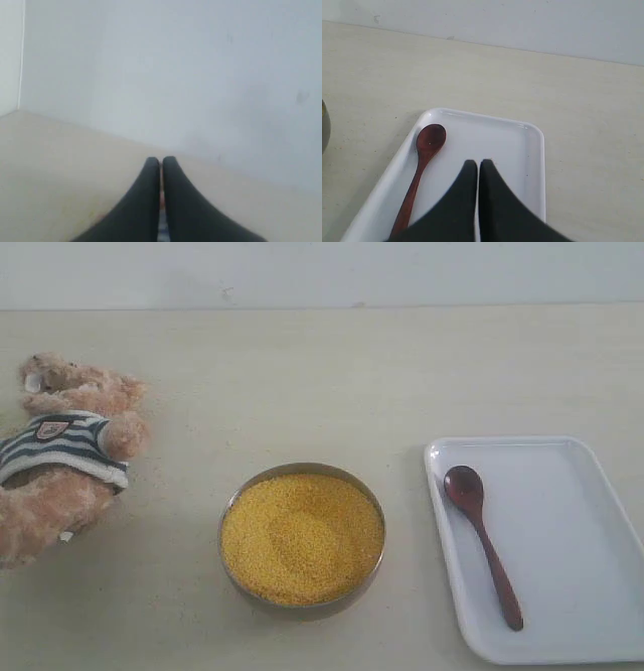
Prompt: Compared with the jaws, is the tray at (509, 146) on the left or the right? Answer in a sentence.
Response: Horizontally, the tray at (509, 146) is offset from the gripper to the right.

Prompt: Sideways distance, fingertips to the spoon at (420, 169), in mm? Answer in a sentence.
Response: The TCP must translate sideways to align with the spoon at (420, 169), by 78mm left.

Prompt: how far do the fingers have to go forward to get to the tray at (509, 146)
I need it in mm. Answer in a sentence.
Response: The forward offset of the tray at (509, 146) from the gripper's fingertips along the gripper's pointing direction is 232mm.

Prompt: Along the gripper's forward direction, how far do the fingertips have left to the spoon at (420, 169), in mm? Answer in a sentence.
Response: Depth-wise, along the approach, the spoon at (420, 169) lies in front of the fingers by 176mm.

